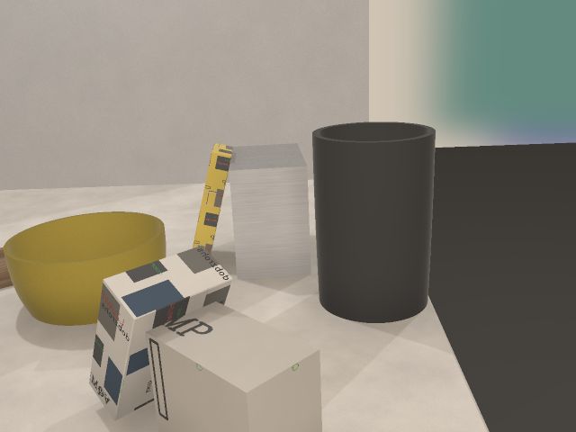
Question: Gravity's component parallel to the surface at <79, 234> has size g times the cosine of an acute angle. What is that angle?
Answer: 4 deg

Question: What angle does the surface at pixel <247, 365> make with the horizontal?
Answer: 0 deg

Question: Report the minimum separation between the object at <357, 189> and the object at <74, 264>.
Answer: 12.7 cm

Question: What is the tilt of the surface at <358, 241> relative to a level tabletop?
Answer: 89 deg

